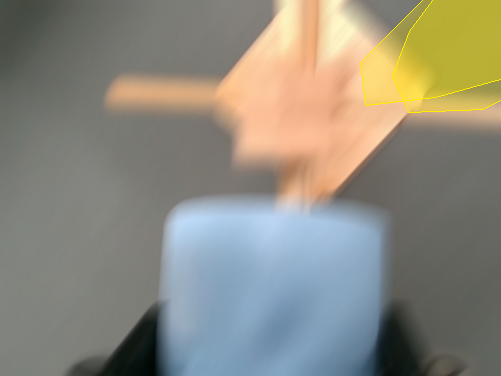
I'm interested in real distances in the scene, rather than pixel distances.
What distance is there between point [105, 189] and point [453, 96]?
~38.7 centimetres
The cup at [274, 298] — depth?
~10.9 centimetres
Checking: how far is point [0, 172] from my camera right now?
~51.5 centimetres
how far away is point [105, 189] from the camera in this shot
~49.8 centimetres
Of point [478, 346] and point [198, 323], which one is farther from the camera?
Point [478, 346]
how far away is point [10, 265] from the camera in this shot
~53.9 centimetres
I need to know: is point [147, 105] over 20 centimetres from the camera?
Yes
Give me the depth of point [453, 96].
~41.3 centimetres
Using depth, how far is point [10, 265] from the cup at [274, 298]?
~52.1 centimetres
